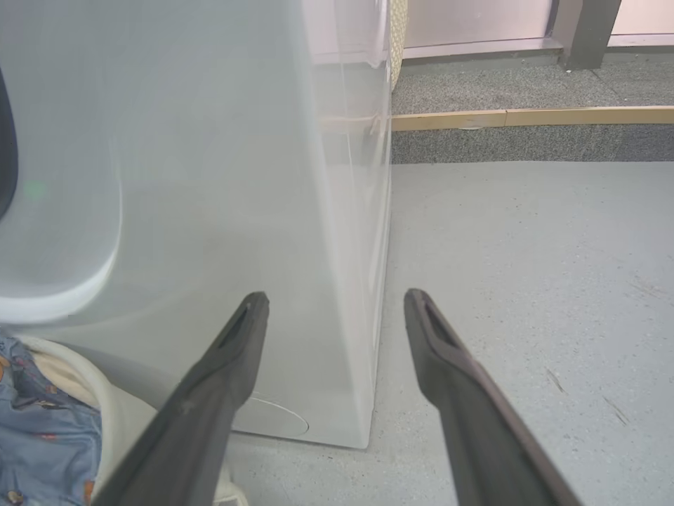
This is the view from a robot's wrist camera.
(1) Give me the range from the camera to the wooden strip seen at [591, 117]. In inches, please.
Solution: The camera sees the wooden strip seen at [591, 117] at a depth of 26.6 in.
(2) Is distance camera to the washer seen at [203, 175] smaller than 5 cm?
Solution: no
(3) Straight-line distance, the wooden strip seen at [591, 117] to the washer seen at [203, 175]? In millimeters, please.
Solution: The straight-line distance between the wooden strip seen at [591, 117] and the washer seen at [203, 175] is 817 mm.
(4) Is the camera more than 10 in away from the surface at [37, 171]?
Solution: no
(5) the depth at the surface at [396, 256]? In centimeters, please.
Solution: The z-distance from the camera to the surface at [396, 256] is 59.1 cm.
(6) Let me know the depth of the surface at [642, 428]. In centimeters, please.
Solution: Along the camera's viewing axis, the surface at [642, 428] is 36.7 cm out.
